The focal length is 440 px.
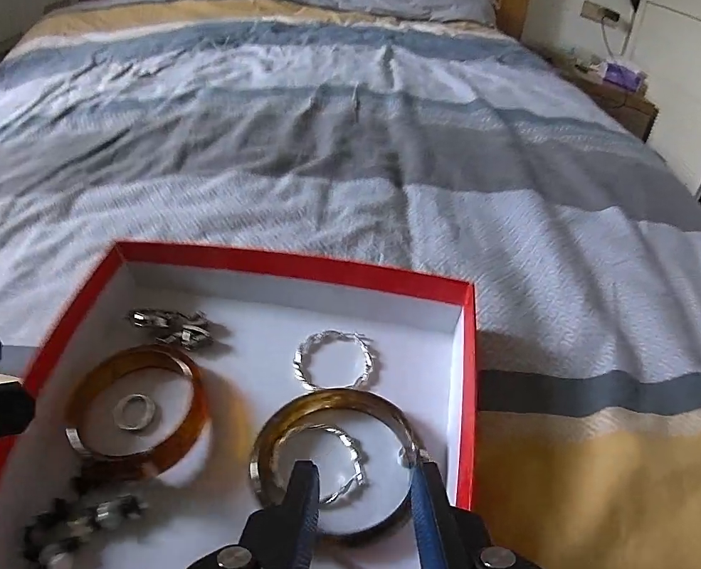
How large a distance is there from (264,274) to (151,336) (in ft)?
0.23

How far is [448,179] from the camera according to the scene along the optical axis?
1.159 feet

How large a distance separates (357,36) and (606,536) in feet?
3.23

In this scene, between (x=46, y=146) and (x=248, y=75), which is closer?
(x=46, y=146)

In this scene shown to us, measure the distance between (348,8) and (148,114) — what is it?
3.239 ft

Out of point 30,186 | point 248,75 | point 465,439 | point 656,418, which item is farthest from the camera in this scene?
point 248,75

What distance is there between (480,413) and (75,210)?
34.9cm

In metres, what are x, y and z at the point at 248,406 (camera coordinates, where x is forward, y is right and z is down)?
(0.198, -0.049, 0.057)

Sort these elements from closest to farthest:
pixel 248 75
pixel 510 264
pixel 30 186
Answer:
pixel 510 264, pixel 30 186, pixel 248 75

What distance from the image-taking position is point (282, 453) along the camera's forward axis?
7.13 inches

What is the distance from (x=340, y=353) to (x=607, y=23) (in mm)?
1964

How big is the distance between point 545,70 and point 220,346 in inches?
35.59

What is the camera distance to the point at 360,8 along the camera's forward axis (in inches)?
46.66

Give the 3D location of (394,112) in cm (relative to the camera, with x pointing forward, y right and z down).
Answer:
(47.2, 4.8, -19.8)

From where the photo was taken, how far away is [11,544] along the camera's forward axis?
0.13m

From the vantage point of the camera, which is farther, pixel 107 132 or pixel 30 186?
pixel 107 132

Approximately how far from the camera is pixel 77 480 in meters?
0.16

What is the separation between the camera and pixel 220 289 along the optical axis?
9.50 inches

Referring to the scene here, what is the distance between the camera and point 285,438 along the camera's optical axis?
0.19m

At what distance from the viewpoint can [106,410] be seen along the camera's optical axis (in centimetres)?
19.1

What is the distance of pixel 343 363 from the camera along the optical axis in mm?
217

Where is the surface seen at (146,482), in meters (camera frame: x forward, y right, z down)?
(0.166, -0.093, 0.085)
